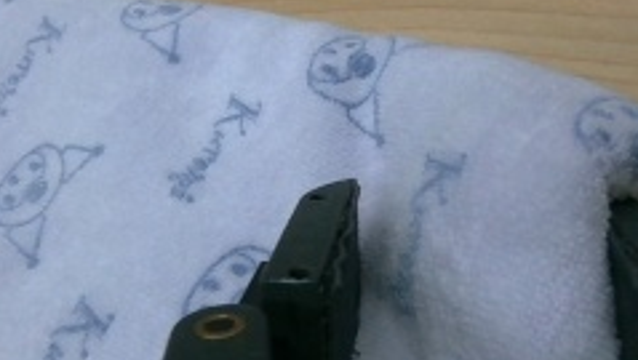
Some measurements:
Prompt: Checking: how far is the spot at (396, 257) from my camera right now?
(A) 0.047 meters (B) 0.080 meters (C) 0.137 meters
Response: B

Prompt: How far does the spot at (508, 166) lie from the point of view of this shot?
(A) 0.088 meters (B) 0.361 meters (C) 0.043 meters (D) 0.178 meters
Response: A

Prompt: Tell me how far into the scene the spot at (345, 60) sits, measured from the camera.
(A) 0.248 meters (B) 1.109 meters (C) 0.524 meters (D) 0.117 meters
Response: D

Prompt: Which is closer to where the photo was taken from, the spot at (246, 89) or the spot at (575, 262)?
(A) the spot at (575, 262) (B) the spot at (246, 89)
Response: A

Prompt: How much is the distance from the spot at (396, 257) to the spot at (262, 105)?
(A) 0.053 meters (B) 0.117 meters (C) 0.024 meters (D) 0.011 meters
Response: A

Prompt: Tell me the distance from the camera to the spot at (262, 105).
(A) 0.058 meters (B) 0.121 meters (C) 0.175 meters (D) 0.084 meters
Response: B

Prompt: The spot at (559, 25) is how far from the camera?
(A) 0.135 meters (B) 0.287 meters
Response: A

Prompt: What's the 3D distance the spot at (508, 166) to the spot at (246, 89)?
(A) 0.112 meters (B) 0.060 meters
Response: B

